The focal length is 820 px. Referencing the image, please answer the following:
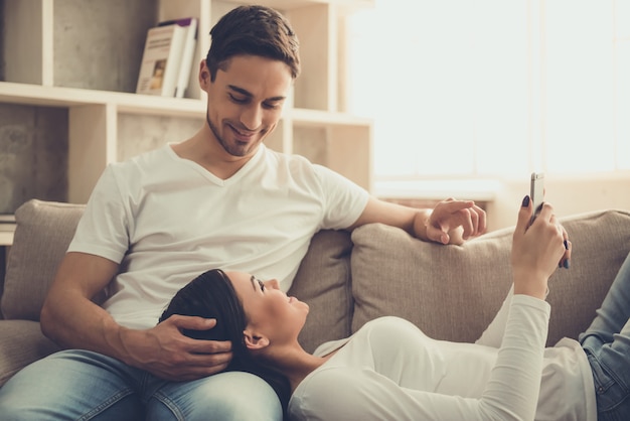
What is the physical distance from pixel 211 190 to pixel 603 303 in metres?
0.97

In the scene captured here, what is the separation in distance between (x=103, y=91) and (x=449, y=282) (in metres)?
1.54

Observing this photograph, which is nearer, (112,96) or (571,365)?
(571,365)

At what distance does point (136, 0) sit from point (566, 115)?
1.93m

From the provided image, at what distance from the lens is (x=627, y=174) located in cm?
333

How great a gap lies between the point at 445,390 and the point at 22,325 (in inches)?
41.5

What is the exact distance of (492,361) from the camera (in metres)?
1.71

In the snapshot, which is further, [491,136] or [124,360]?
[491,136]

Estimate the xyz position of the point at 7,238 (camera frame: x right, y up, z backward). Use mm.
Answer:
(-974, -88, -2590)

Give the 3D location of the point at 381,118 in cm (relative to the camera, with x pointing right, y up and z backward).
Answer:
(36, 50, -443)

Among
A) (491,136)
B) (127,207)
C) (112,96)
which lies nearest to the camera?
(127,207)

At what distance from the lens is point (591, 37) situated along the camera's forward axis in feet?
11.7

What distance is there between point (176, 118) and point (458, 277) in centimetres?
154

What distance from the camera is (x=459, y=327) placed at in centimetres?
198

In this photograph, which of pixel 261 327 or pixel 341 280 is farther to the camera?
pixel 341 280

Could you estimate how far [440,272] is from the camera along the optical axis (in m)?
2.02

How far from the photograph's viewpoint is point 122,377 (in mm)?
1727

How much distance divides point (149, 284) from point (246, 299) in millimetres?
341

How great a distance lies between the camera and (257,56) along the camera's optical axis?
1.97 meters

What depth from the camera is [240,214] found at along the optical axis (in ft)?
6.61

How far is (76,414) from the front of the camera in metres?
1.57

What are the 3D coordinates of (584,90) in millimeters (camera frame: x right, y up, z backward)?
(1182, 528, -3590)

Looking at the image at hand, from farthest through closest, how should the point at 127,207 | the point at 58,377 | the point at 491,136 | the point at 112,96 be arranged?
the point at 491,136 > the point at 112,96 > the point at 127,207 > the point at 58,377
